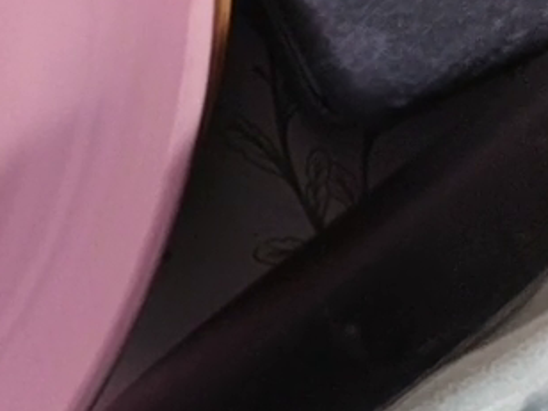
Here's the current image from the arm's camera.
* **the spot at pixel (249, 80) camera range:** 0.115 m.
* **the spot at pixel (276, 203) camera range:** 0.115 m.
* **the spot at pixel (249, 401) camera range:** 0.046 m.
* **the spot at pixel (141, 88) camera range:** 0.081 m.
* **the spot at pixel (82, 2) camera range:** 0.093 m.
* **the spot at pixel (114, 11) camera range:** 0.089 m.
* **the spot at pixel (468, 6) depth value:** 0.083 m.
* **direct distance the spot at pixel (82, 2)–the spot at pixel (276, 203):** 0.051 m.
